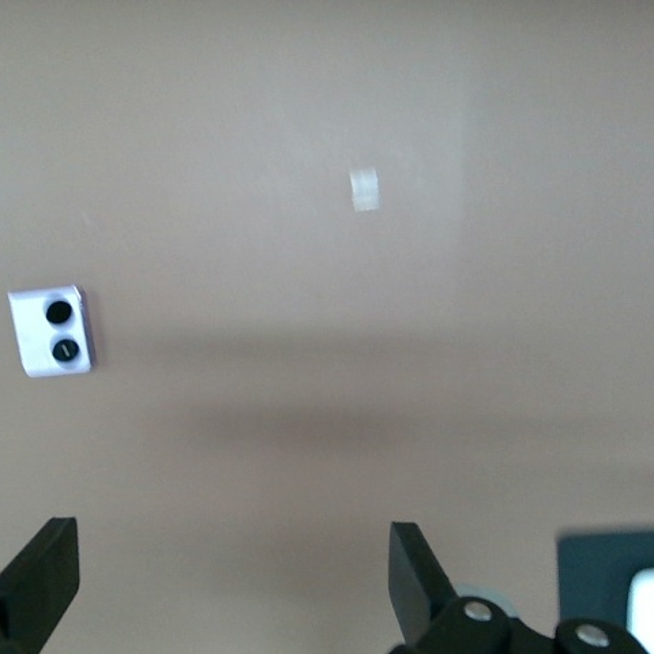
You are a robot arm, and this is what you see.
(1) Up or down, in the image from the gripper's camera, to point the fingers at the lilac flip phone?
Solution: up
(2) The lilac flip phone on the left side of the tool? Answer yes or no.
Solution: yes
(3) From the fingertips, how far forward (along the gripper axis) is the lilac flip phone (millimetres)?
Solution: 383 mm
